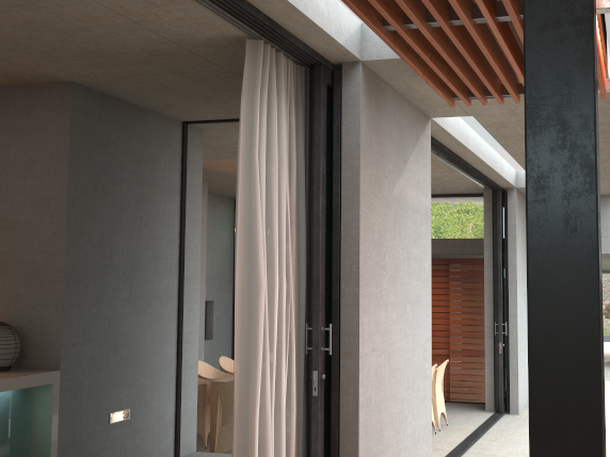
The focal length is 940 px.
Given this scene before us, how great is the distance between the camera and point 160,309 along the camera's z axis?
7.99 metres

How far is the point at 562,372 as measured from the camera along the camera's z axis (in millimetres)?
1641

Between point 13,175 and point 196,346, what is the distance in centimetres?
258

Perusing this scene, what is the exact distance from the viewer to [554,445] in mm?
1638

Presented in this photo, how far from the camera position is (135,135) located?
7.61m

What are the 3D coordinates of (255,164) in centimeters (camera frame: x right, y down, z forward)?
(-28, -37, 539)

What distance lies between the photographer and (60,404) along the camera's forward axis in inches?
260

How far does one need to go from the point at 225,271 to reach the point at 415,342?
28.3 ft

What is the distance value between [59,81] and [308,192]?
81.8 inches

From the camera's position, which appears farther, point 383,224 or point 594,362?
point 383,224

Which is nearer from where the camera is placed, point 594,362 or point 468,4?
point 594,362

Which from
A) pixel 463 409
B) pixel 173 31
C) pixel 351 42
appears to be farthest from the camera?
pixel 463 409

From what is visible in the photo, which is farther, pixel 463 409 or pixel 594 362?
pixel 463 409

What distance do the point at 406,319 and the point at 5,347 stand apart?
113 inches

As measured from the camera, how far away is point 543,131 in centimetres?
167

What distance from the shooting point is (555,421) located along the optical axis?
1641 millimetres

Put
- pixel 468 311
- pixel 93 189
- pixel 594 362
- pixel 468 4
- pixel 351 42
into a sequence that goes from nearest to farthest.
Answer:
1. pixel 594 362
2. pixel 468 4
3. pixel 351 42
4. pixel 93 189
5. pixel 468 311

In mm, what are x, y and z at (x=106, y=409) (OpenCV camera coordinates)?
(-1496, 1360, 7178)

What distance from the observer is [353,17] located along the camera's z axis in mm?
5856

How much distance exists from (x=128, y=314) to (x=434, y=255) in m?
9.57

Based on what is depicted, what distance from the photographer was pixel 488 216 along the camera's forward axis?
13.9 metres

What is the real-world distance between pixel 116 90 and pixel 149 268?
1587 millimetres

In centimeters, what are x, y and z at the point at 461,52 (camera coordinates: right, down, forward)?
(84, -94, 499)
